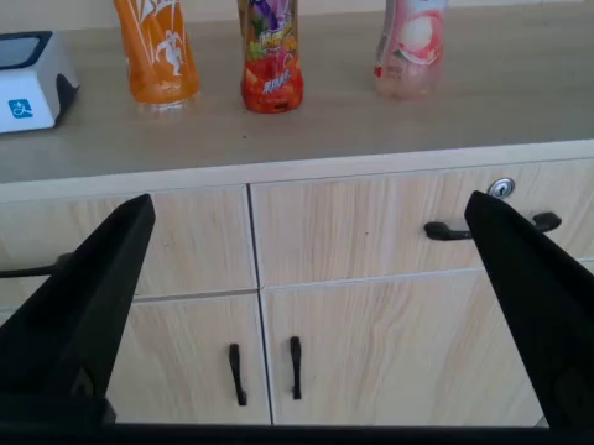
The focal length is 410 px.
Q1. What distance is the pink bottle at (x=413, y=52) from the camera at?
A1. 385 mm

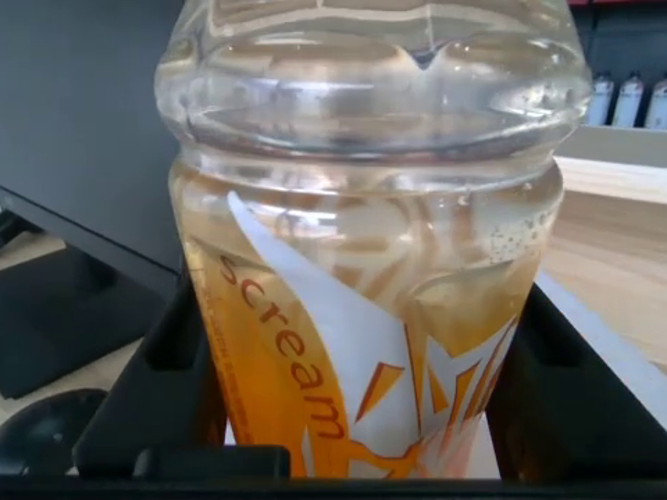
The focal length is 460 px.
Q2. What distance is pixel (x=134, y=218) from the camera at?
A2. 250 mm

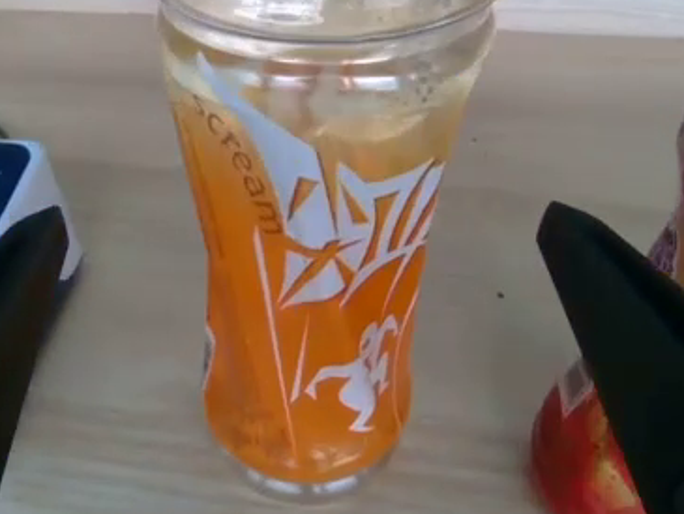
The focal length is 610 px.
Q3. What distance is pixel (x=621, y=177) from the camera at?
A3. 360 mm

